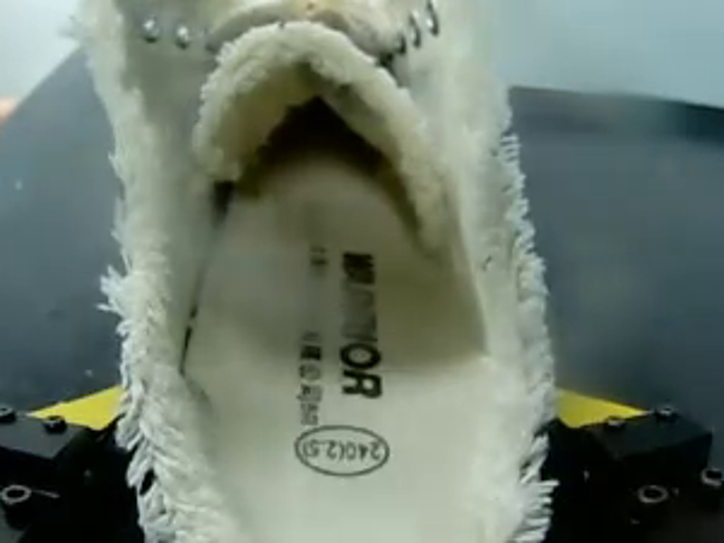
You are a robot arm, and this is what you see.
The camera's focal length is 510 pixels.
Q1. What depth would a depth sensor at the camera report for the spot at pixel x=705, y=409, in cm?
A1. 12.2 centimeters

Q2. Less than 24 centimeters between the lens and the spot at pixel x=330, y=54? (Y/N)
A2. Y

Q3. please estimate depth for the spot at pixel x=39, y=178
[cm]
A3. 21.7 centimeters

